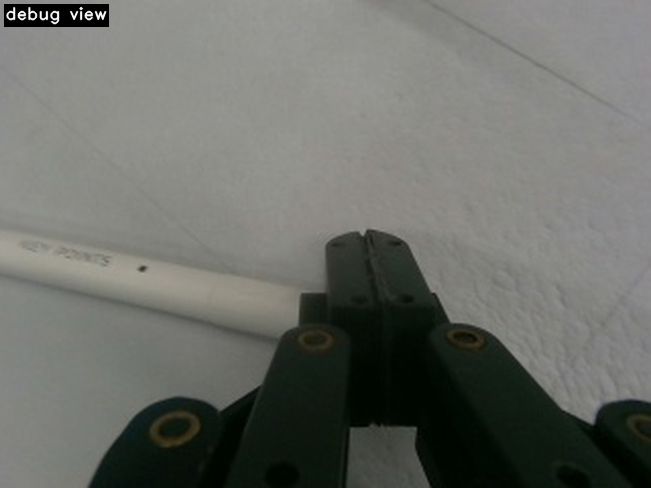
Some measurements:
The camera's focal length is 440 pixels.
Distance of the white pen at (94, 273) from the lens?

0.125 m

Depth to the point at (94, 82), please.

0.136 m

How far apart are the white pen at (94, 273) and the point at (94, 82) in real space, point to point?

0.060 m

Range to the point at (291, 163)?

0.121 m

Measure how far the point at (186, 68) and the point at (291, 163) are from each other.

0.046 m

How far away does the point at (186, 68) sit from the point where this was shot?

0.132 m

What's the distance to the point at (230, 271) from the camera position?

0.119 m

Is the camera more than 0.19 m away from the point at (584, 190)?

no

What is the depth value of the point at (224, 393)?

0.114 m

